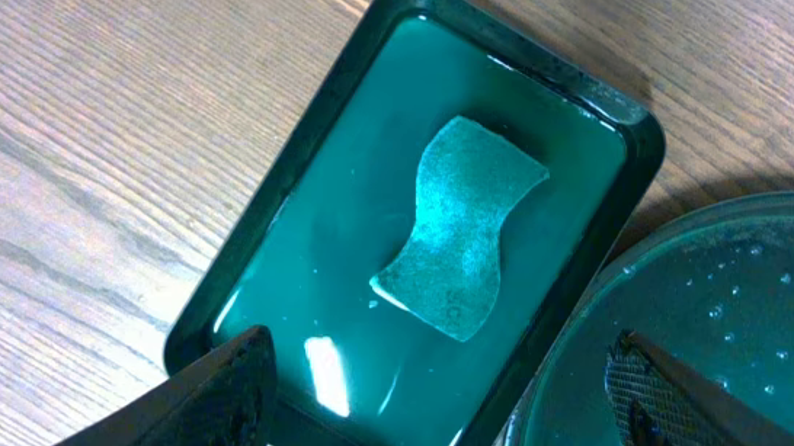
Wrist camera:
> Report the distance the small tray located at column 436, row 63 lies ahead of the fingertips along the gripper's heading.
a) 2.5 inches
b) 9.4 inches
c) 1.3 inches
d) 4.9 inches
b
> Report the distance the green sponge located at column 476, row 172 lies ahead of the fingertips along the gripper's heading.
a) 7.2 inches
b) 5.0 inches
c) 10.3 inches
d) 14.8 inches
a
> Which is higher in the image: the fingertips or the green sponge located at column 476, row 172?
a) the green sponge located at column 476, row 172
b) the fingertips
a
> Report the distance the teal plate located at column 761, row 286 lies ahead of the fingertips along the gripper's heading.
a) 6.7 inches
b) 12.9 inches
a
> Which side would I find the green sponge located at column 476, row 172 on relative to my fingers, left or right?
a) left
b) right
b
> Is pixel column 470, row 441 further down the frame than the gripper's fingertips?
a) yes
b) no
a
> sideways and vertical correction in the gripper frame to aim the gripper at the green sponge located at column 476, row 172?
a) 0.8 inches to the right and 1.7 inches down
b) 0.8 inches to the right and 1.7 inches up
a
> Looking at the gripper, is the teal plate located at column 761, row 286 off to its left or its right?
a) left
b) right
b
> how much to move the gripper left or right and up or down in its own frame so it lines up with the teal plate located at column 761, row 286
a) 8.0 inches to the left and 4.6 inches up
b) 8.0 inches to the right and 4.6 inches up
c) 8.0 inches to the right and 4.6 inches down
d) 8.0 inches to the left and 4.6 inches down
c
